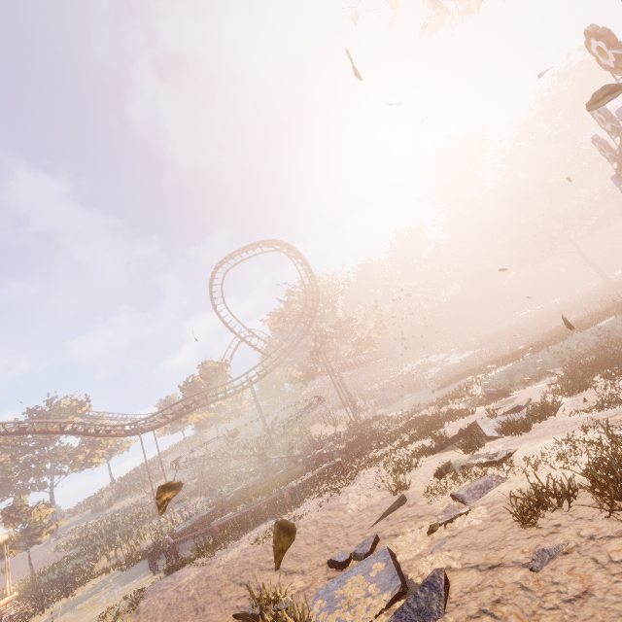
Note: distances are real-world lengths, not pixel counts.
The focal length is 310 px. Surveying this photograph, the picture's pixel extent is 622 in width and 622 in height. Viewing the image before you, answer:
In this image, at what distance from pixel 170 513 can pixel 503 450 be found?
37484 mm

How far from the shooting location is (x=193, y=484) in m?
43.2

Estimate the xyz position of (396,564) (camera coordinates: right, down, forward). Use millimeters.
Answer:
(1492, 4442, 5457)

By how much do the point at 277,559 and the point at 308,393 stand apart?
264ft

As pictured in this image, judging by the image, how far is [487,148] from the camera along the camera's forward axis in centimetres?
6159

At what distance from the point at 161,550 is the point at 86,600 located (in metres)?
4.07

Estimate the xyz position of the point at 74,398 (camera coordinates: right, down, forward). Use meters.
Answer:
(-41.54, 15.44, 54.59)

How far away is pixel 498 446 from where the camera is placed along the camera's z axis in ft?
30.3

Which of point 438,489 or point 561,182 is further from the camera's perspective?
point 561,182

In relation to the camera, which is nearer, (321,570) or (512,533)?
(512,533)

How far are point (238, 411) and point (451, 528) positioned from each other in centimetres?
4564

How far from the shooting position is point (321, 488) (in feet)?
45.3

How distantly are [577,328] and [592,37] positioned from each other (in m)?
18.6

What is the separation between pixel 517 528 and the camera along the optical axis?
16.5 ft

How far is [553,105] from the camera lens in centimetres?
5009

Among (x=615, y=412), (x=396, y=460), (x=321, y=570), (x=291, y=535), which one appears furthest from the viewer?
(x=396, y=460)

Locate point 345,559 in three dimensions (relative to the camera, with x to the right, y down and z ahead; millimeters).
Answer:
(719, 5174, 6480)

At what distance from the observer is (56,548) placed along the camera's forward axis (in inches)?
1511

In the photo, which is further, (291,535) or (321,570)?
(321,570)

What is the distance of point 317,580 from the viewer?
6.46 meters

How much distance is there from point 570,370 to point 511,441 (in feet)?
25.0

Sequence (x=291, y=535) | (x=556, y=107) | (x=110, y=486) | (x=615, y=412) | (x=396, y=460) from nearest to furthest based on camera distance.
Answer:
(x=291, y=535), (x=615, y=412), (x=396, y=460), (x=556, y=107), (x=110, y=486)

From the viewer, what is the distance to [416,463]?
10836 mm
